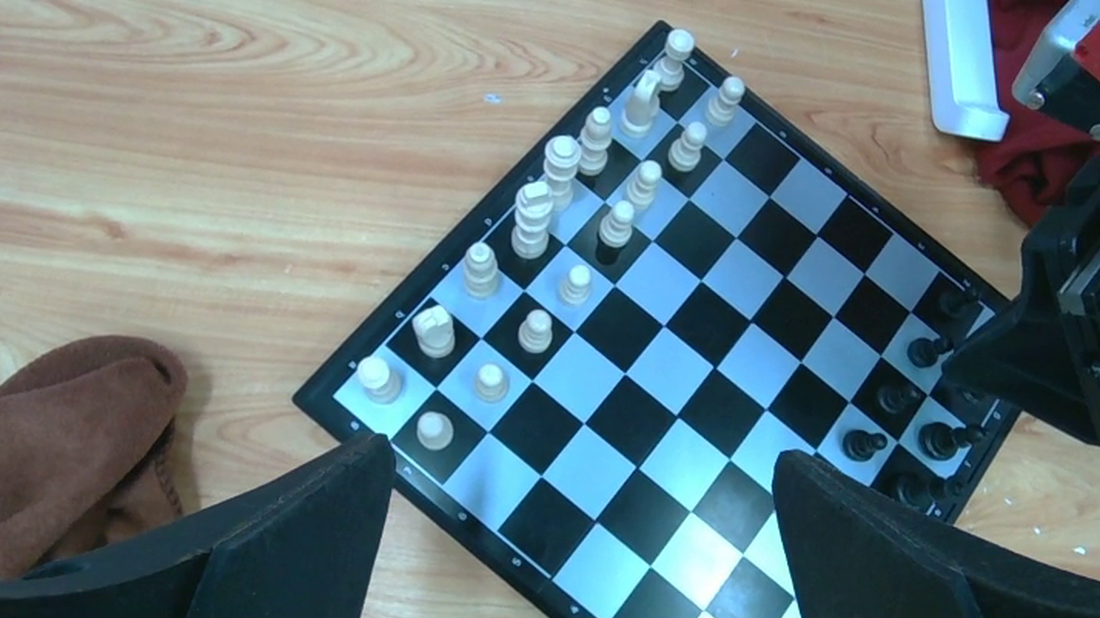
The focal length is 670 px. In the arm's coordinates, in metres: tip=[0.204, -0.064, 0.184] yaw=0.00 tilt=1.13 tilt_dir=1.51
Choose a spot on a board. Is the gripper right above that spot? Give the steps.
Board: pixel (723, 358)
Where the gripper would land: (535, 503)
Gap right in the picture ≈ 0.089 m
Gap up in the picture ≈ 0.073 m
Picture right, in the arm's axes = (cos(yaw), sin(yaw)) = (cos(0.00), sin(0.00)) = (1.000, 0.000)
Picture up, in the arm's axes = (-sin(yaw), cos(yaw)) = (0.000, 1.000)
Move = gap right * picture right + gap up * picture up = 0.089 * (1.000, 0.000) + 0.073 * (0.000, 1.000) = (0.089, 0.073) m
Goal = tip + move = (0.204, -0.064) + (0.089, 0.073) = (0.293, 0.009) m
Distance to move = sqrt(0.089^2 + 0.073^2) = 0.115 m
Lined up (within 0.02 m)? 0.115 >= 0.02, so no
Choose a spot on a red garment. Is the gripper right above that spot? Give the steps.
Red garment: pixel (1026, 162)
Where the gripper would land: (535, 503)
Gap right in the picture ≈ 0.268 m
Gap up in the picture ≈ 0.196 m
Picture right, in the arm's axes = (cos(yaw), sin(yaw)) = (cos(0.00), sin(0.00)) = (1.000, 0.000)
Picture up, in the arm's axes = (-sin(yaw), cos(yaw)) = (0.000, 1.000)
Move = gap right * picture right + gap up * picture up = 0.268 * (1.000, 0.000) + 0.196 * (0.000, 1.000) = (0.268, 0.196) m
Goal = tip + move = (0.204, -0.064) + (0.268, 0.196) = (0.472, 0.132) m
Distance to move = sqrt(0.268^2 + 0.196^2) = 0.332 m
Lined up (within 0.02 m)? 0.332 >= 0.02, so no
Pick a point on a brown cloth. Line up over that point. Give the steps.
Brown cloth: pixel (42, 461)
Where the gripper would land: (535, 503)
Gap right in the picture ≈ -0.200 m
Gap up in the picture ≈ 0.009 m
Picture right, in the arm's axes = (cos(yaw), sin(yaw)) = (cos(0.00), sin(0.00)) = (1.000, 0.000)
Picture up, in the arm's axes = (-sin(yaw), cos(yaw)) = (0.000, 1.000)
Move = gap right * picture right + gap up * picture up = -0.200 * (1.000, 0.000) + 0.009 * (0.000, 1.000) = (-0.200, 0.009) m
Goal = tip + move = (0.204, -0.064) + (-0.200, 0.009) = (0.004, -0.055) m
Distance to move = sqrt((-0.200)^2 + 0.009^2) = 0.200 m
Lined up before moving (within 0.02 m)? 0.200 >= 0.02, so no
